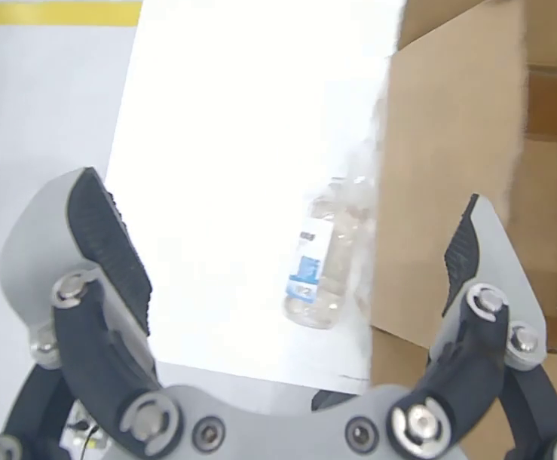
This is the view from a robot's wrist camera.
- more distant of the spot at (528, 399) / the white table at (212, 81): the white table at (212, 81)
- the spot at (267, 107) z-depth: 47.6 cm
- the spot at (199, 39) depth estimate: 49.1 cm
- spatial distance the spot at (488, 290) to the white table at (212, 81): 47.9 cm
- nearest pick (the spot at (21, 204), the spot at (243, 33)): the spot at (243, 33)
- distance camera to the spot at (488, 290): 8.9 cm
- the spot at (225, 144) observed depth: 48.2 cm
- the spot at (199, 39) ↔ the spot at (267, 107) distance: 14.9 cm
